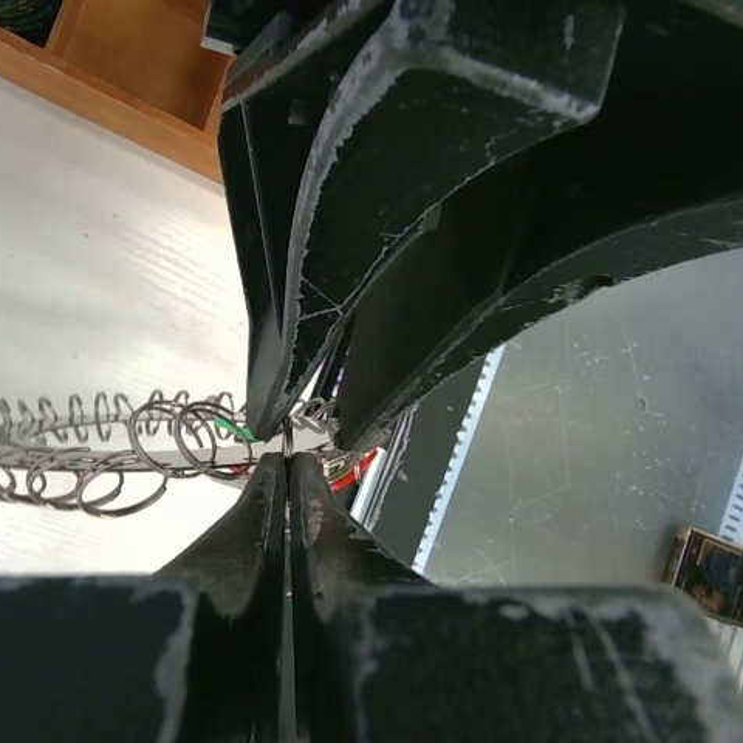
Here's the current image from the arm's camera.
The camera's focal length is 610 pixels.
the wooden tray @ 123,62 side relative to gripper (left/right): Left.
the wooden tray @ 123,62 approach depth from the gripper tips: 10.8 inches.
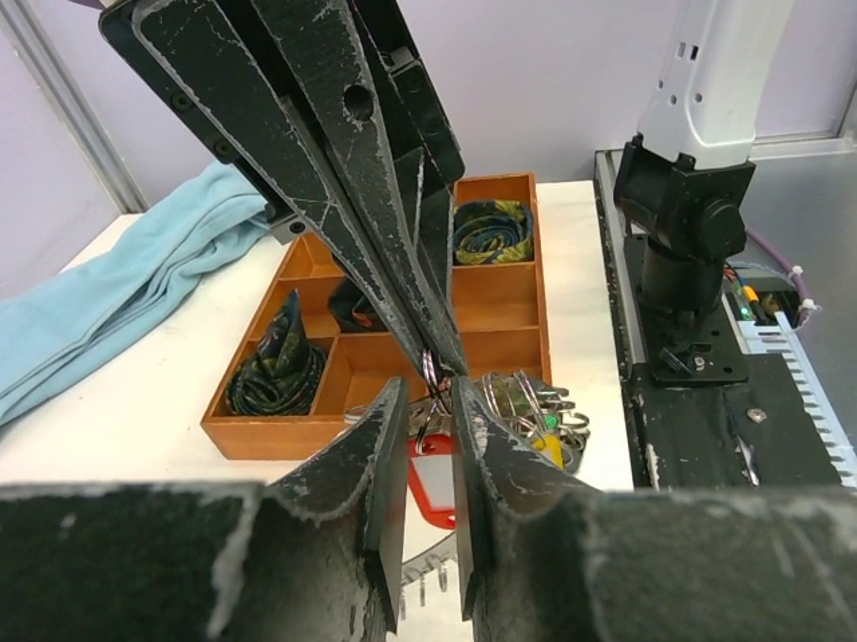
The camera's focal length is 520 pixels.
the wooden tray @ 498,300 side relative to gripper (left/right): Right.
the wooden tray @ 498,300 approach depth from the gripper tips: 9.6 inches.
